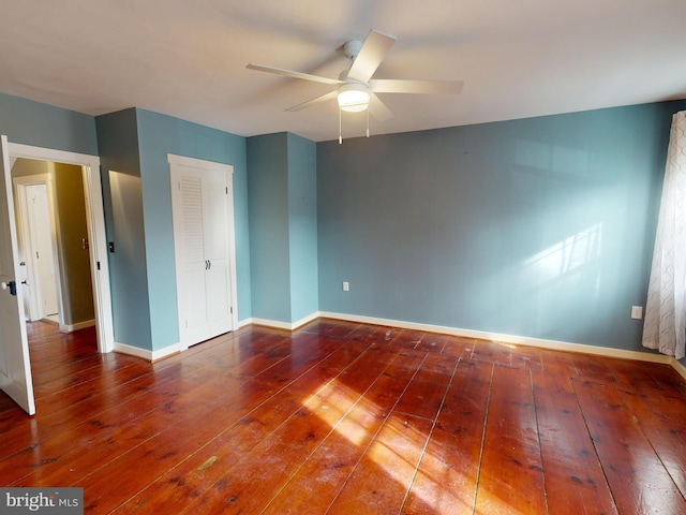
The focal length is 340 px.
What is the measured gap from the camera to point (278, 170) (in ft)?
13.6

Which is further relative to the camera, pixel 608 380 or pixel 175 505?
pixel 608 380

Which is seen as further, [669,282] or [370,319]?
[370,319]

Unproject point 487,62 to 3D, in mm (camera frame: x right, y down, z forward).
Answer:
(972, -1312, 2279)

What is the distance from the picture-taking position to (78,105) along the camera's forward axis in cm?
303

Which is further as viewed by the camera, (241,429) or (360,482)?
(241,429)

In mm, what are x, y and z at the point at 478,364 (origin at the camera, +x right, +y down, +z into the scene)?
(1314, 1034, 3275)

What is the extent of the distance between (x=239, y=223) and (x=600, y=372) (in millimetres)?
4125

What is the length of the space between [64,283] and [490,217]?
518cm

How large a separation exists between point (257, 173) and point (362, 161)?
135 centimetres

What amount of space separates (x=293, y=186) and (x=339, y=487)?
326 cm

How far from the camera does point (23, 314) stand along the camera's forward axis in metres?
2.36

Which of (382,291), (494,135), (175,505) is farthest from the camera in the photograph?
(382,291)

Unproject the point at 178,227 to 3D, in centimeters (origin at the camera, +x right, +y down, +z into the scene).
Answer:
(-172, -31, 354)

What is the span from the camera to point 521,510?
1.62m

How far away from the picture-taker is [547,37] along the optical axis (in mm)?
1959

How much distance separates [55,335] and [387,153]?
4626mm

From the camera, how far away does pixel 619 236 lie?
329 centimetres

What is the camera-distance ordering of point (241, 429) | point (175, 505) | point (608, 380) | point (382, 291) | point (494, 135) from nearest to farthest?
point (175, 505) → point (241, 429) → point (608, 380) → point (494, 135) → point (382, 291)

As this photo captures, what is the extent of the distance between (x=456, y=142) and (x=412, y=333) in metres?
2.32

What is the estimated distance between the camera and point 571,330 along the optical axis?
3.54 meters

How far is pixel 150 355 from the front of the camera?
3.35 m

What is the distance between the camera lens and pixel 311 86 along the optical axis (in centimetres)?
262
